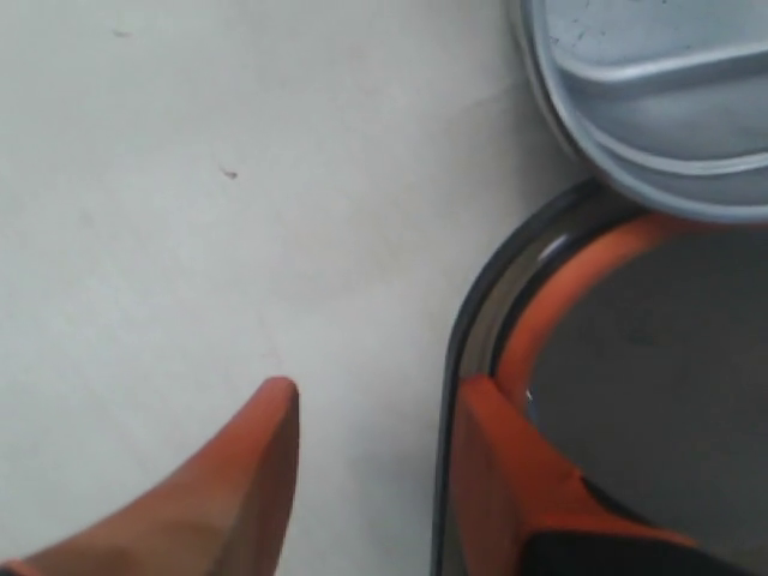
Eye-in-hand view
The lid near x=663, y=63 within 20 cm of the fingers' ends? yes
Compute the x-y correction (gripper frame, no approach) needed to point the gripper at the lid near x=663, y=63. right: 6.1 cm and up: 6.7 cm
